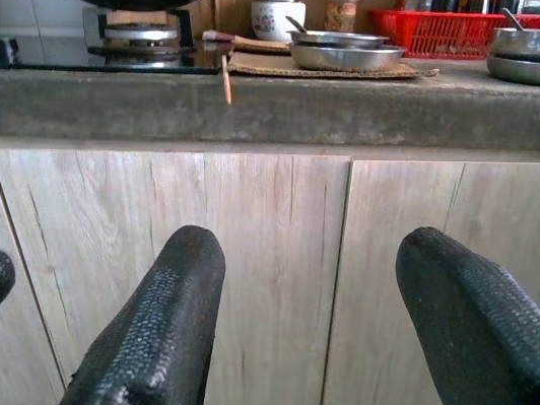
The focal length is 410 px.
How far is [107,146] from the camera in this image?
20.82 inches

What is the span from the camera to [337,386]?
74.9cm

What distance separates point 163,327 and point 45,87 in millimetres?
520

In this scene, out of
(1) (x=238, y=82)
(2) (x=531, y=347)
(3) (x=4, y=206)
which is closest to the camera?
(2) (x=531, y=347)

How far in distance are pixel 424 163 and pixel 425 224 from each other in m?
0.095

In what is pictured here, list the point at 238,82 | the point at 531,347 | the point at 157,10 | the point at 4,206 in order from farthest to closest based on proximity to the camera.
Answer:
the point at 157,10 > the point at 4,206 > the point at 238,82 > the point at 531,347

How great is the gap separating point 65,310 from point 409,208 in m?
0.552

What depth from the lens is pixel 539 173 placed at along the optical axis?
0.554 m

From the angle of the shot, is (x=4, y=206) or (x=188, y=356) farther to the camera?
(x=4, y=206)

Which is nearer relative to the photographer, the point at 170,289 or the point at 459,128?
the point at 170,289

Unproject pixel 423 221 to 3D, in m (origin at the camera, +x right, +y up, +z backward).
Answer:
(0.218, -0.028, -0.585)

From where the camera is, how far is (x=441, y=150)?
1.766 feet

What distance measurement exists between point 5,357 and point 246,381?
1.372 ft

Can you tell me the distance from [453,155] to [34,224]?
58.2 cm

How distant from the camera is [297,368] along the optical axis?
2.400ft

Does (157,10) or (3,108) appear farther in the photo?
(157,10)

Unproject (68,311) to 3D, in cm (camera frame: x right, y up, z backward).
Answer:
(-32.2, -17.4, -66.0)

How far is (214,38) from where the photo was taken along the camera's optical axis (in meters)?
0.906

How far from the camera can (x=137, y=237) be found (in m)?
0.594

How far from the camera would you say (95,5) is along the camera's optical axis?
668 millimetres

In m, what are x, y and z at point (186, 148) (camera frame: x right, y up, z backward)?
(-0.108, 0.068, -0.532)

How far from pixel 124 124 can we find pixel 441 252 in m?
0.492

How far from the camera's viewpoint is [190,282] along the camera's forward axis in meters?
0.072
